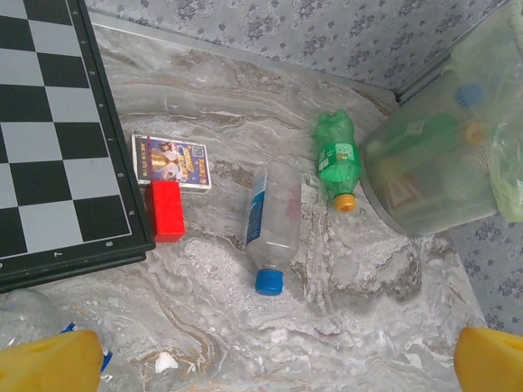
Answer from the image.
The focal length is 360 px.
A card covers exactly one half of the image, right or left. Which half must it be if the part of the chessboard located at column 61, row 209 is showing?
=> Right
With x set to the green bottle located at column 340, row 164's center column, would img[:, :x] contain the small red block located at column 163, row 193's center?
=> Yes
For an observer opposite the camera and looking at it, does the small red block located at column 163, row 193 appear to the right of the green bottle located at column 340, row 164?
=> Yes
